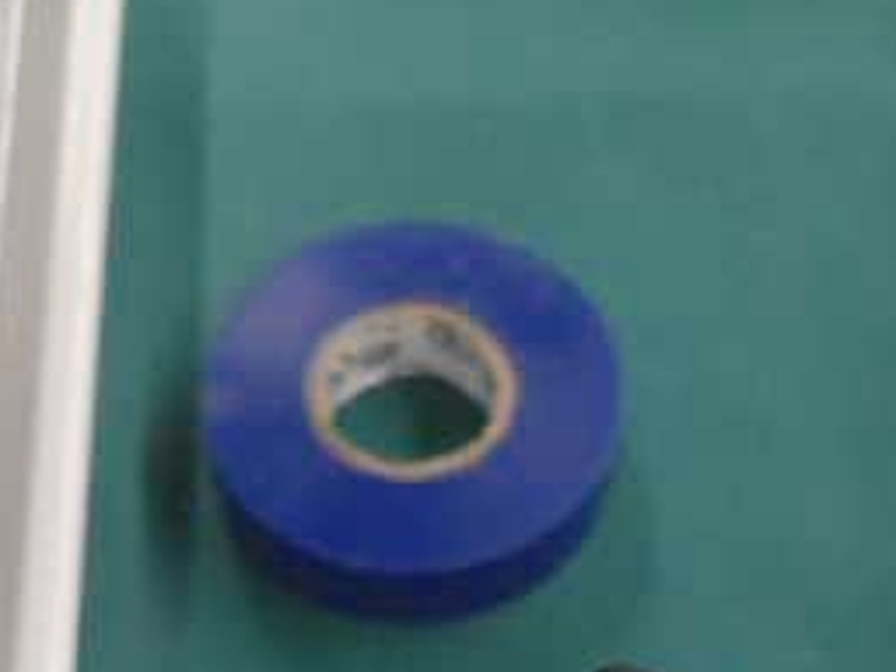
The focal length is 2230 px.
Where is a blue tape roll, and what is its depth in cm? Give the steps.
Position in the image: (442, 537)
Opposite edges: (204, 421), (617, 421)
Size in the image = 617 − 204 = 413 px
Real size ≈ 7.3 cm
Depth = focal length × real size / size in the image = 2230 × 7.3 / 413 = 39.4 cm
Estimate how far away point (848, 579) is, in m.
0.40
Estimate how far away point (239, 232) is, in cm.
44.3
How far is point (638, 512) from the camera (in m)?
0.41
